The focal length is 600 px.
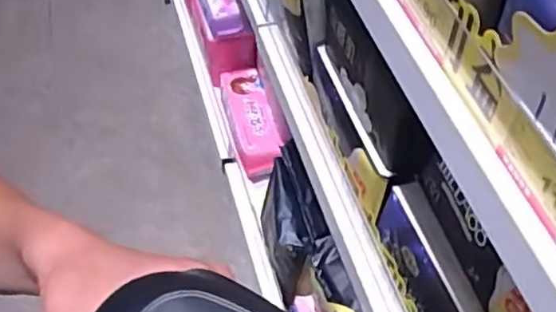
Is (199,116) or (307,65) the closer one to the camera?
(307,65)

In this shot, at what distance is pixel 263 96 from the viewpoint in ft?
3.339

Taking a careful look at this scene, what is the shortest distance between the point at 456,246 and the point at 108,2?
1.361m

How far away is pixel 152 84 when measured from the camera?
1325 millimetres

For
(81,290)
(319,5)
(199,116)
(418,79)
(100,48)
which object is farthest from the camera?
(100,48)

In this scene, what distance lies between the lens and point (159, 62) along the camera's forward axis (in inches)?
53.86

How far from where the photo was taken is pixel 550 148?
0.275 meters

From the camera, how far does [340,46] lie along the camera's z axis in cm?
54.9

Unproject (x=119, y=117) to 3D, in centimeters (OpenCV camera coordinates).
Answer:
(-33.9, -8.2, 129.3)

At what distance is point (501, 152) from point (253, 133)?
667 millimetres

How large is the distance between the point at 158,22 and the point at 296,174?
0.910 metres

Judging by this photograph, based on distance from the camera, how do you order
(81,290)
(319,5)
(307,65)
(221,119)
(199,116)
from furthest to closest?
(199,116) > (221,119) > (307,65) > (319,5) > (81,290)

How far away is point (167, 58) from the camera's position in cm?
137.3

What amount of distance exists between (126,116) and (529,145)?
1.095 m

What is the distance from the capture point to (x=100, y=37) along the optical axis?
1460 millimetres

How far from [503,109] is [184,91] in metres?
1.035

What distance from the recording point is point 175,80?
1.316 meters

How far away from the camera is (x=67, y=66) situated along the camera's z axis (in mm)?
1380

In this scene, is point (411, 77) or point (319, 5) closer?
point (411, 77)

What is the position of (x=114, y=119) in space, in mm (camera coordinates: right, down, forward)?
(-350, -78, 1295)

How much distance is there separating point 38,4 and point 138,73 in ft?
1.161

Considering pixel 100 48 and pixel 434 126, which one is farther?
pixel 100 48

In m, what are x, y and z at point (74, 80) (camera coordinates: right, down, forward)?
(-0.456, -0.170, 1.358)
